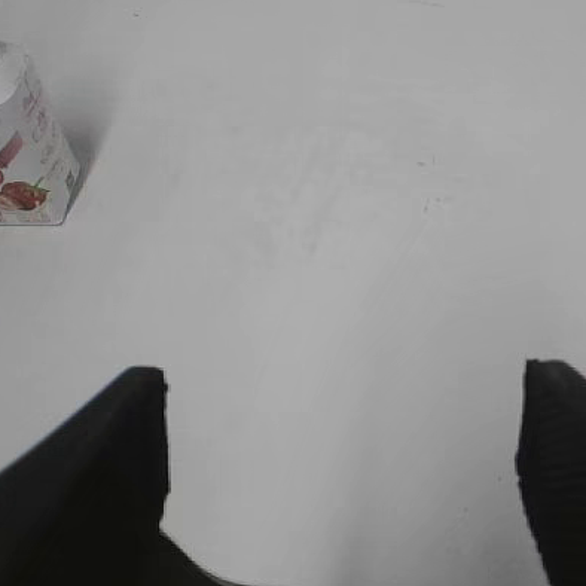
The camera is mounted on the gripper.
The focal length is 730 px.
To grasp the bottle at (0,137), the jaws have to slide left.
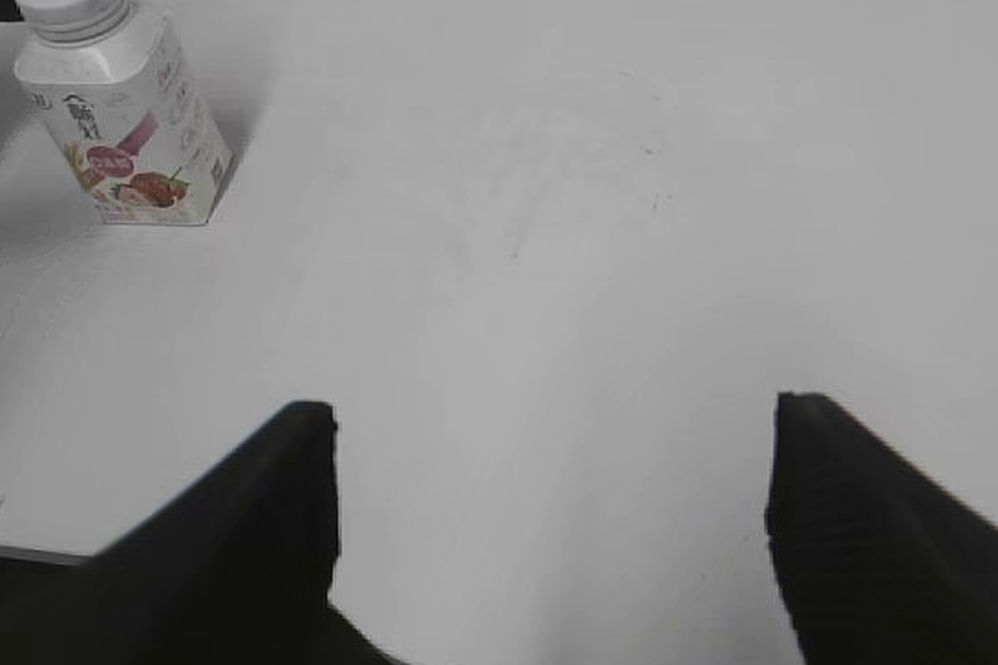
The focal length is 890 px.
To grasp the bottle at (123,103), the jaws have to slide left.
